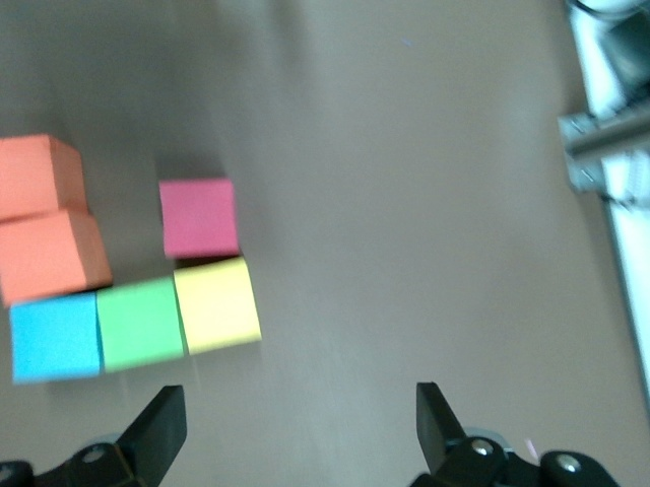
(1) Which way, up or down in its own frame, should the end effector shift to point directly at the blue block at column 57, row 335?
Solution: down
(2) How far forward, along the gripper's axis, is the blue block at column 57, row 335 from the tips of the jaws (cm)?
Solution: 13.6
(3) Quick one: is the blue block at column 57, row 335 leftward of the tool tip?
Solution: Yes
